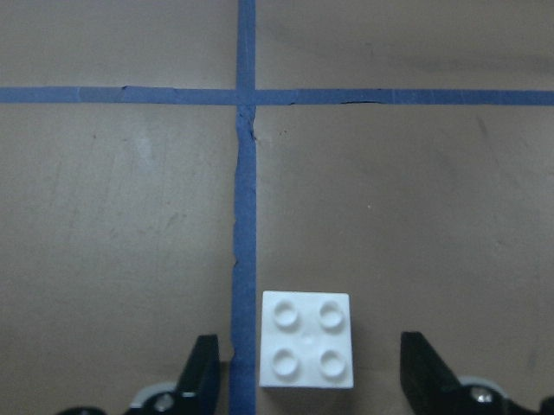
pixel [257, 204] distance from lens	18 centimeters
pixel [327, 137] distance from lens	20 centimeters
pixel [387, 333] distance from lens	16 centimeters
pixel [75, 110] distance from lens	20 centimeters
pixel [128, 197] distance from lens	18 centimeters
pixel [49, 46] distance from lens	22 centimeters
